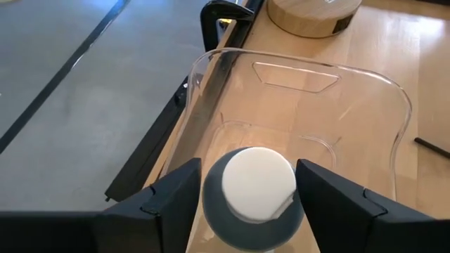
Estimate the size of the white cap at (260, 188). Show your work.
True span ~ 2.9 cm
Edge pixels: (247, 148), (271, 219)
Span in pixels = sqrt((271 - 247)**2 + (219 - 148)**2) = 75 px
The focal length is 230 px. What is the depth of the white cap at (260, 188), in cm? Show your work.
Depth = focal length * true span / span in pixels = 230 * 2.9 / 75 = 8.9 cm
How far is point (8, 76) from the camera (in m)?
1.44
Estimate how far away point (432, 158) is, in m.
0.25
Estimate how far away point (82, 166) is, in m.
1.16
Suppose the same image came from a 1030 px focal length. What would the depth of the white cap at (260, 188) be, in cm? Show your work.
Depth = focal length * true span / span in pixels = 1030 * 2.9 / 75 = 39.8 cm
